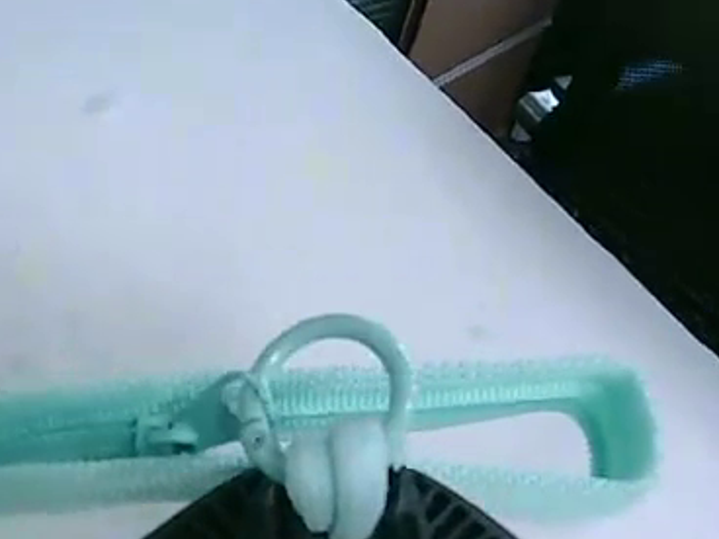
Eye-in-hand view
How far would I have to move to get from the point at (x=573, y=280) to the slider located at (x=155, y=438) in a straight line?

38.4 centimeters

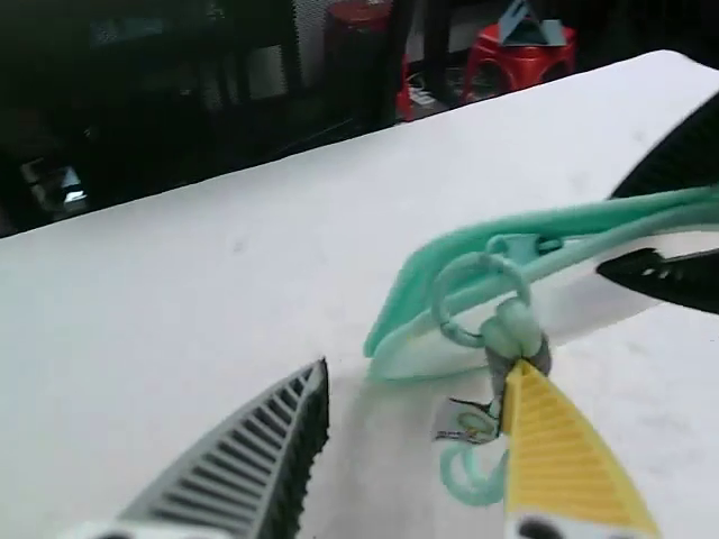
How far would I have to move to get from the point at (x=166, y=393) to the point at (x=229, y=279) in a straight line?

10.1 centimeters

